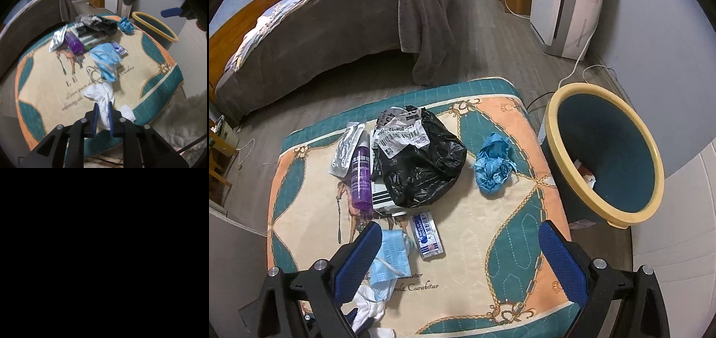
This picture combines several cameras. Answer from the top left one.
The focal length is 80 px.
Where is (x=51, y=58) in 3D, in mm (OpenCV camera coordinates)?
(-149, -75, 180)

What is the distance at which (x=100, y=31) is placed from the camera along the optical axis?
0.607 feet

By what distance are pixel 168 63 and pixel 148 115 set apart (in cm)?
15.5

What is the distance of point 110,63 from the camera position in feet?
0.42

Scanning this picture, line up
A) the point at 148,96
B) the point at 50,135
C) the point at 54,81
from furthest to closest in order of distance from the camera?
the point at 54,81 > the point at 148,96 > the point at 50,135

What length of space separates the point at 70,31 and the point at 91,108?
0.749 ft

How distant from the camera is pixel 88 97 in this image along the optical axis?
5.49 inches

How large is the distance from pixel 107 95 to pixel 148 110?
8.2 cm

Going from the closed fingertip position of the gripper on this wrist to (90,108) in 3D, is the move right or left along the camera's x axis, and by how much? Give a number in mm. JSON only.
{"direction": "left", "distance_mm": 22}

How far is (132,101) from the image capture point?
0.13 meters

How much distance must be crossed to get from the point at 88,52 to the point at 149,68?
149 mm

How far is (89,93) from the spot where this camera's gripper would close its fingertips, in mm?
31

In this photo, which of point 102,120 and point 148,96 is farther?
point 148,96

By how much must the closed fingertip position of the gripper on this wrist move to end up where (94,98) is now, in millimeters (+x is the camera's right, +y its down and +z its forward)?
(-16, -13, 1)

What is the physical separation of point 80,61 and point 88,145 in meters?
0.17

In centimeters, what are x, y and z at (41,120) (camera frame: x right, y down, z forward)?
(-13.3, 7.5, 11.9)

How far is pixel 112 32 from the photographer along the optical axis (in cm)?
17.0

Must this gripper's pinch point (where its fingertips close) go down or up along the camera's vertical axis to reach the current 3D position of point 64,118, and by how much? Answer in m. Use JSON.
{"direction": "down", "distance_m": 0.026}

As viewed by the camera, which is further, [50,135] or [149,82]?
[149,82]

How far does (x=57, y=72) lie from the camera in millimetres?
163

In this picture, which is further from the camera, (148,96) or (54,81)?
(54,81)

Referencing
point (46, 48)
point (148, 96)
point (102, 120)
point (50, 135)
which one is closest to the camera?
point (50, 135)

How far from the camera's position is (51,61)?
0.577 feet

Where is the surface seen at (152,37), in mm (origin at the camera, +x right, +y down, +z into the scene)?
(191, -189, 226)

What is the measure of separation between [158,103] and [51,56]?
0.29 meters

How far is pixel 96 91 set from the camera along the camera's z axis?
134mm

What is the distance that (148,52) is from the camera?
174mm
